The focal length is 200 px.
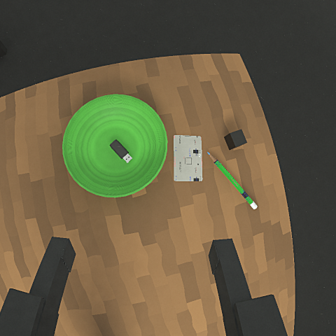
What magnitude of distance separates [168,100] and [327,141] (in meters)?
1.727

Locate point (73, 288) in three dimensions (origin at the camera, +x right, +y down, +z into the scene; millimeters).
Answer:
(-178, 230, 312)

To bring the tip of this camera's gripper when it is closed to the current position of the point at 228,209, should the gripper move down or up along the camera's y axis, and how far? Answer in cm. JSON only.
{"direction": "down", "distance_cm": 2.7}

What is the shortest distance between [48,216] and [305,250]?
165.4cm

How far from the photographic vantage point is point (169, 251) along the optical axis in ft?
1.149

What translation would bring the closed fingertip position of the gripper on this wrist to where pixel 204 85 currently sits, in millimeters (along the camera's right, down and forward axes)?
(97, -229, 280)

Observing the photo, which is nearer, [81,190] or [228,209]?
[81,190]

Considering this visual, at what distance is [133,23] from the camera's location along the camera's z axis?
1.252 metres

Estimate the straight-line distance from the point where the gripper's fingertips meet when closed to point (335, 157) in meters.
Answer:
1.970

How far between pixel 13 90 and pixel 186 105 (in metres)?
1.347

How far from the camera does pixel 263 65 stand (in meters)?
1.378

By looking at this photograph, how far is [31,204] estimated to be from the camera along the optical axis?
0.321 metres

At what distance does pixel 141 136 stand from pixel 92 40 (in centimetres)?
127.2

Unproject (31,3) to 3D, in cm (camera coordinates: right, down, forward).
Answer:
(-124.5, -153.4, 115.6)

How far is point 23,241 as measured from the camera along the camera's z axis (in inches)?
12.12

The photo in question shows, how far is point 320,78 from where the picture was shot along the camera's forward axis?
1.502 meters

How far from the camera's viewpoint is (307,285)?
1204mm

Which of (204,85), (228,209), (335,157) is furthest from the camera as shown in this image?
(335,157)

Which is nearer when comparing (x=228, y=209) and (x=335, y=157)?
(x=228, y=209)

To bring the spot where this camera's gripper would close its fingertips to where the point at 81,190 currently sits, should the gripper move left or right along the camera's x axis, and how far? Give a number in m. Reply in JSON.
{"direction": "left", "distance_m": 0.136}

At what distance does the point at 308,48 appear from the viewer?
5.076ft

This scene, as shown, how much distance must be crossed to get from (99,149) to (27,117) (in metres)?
0.177

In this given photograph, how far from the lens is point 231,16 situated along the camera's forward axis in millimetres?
1418

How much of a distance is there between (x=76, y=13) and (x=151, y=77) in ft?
4.969

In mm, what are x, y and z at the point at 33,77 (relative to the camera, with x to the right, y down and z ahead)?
(-913, -622, 1089)

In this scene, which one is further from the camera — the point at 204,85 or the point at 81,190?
the point at 204,85

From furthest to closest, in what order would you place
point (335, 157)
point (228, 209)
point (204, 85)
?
point (335, 157)
point (204, 85)
point (228, 209)
